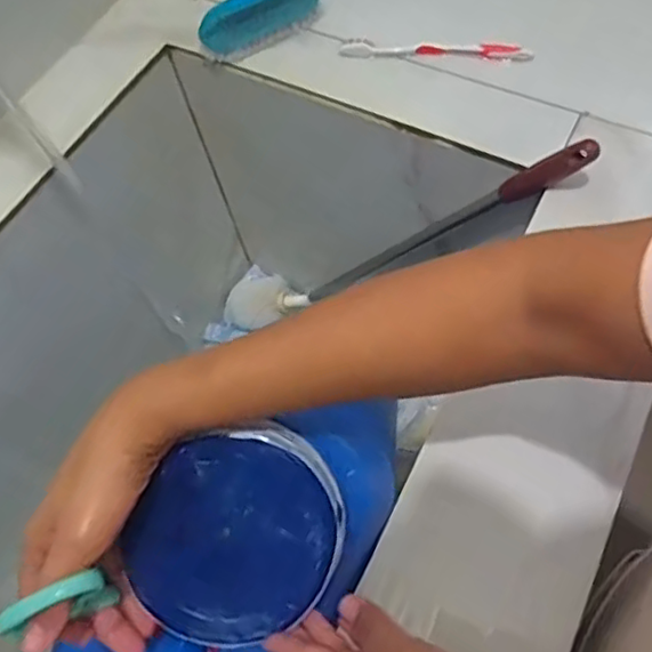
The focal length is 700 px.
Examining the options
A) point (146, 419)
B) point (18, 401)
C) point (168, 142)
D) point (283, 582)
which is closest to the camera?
point (146, 419)

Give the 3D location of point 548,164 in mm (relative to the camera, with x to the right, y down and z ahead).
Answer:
(177, -128, 538)

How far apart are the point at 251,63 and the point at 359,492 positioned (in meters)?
0.42

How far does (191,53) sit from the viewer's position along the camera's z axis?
2.274 feet

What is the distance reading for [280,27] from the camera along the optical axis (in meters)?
0.66

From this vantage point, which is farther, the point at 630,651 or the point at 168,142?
the point at 168,142

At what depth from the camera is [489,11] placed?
0.85 m

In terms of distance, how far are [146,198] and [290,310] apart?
23.9cm

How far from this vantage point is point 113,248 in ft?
2.34

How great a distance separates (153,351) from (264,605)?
35.3 cm

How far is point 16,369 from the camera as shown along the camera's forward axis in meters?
0.66

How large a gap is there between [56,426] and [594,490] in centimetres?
48.1

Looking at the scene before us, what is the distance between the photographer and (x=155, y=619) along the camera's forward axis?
410 mm

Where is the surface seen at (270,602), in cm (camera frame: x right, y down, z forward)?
(-3.0, 15.0, 40.3)

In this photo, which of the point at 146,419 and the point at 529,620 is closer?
the point at 146,419

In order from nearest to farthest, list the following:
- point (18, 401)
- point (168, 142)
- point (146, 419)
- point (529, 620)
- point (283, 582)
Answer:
1. point (146, 419)
2. point (283, 582)
3. point (529, 620)
4. point (18, 401)
5. point (168, 142)

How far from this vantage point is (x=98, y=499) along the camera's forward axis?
35.7 cm

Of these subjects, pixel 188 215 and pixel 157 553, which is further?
pixel 188 215

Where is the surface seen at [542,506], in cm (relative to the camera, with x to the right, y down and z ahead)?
(14.4, 11.8, 46.7)

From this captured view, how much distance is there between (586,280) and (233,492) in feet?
0.73

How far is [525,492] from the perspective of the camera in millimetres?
471

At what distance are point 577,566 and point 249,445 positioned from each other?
0.756 ft

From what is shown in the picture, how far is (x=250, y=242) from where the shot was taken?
973mm
